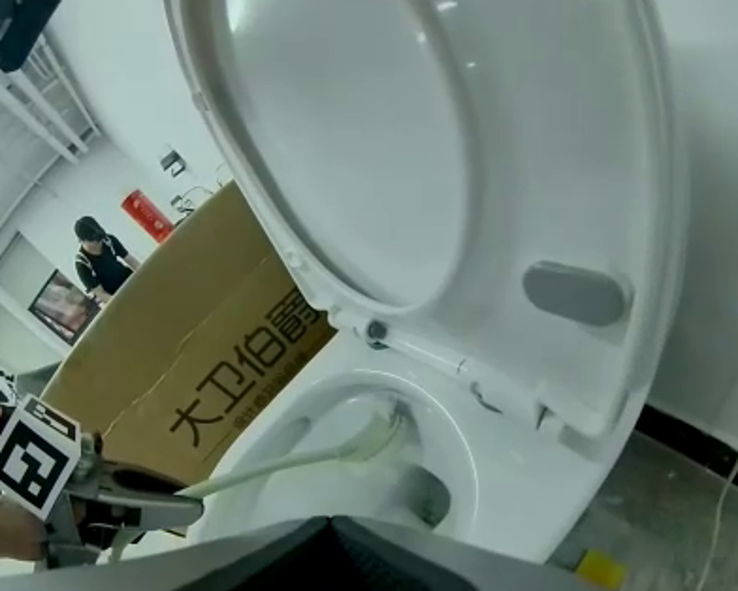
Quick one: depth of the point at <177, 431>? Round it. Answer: about 38 centimeters
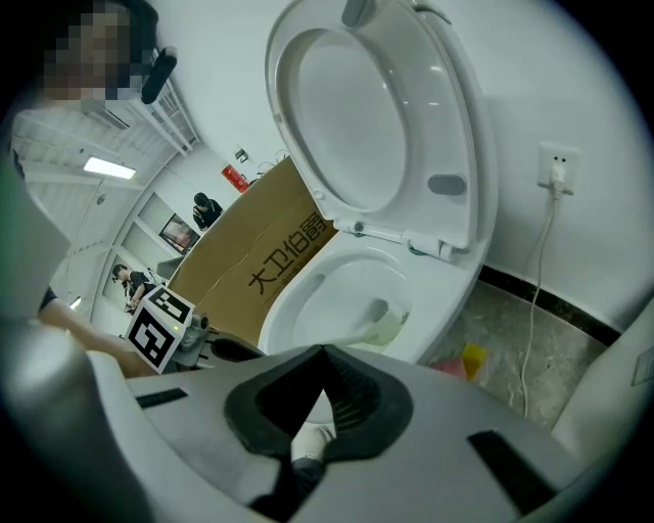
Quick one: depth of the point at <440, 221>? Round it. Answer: about 16 centimeters
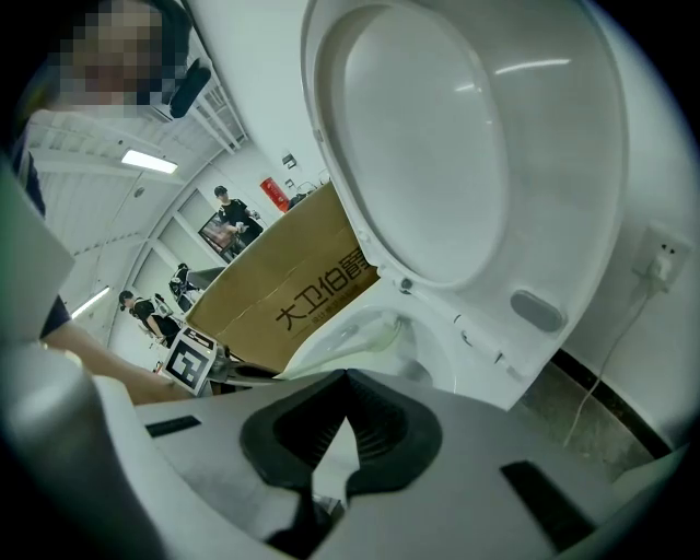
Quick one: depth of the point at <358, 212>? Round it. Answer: about 27 centimeters
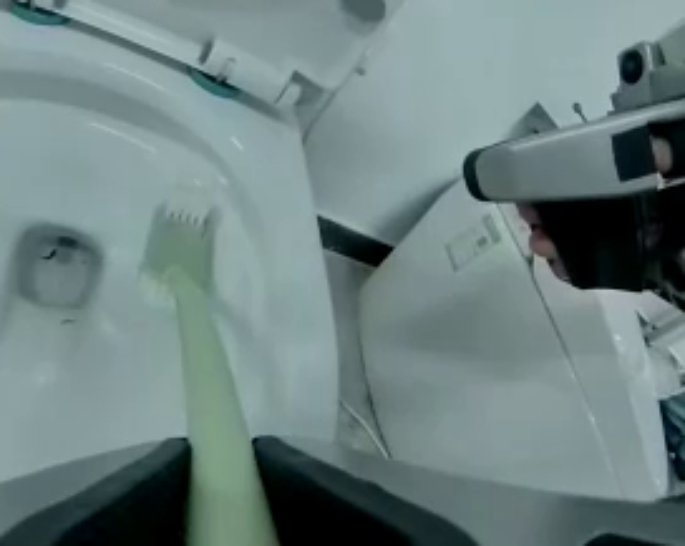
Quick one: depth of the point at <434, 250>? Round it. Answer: about 75 centimeters
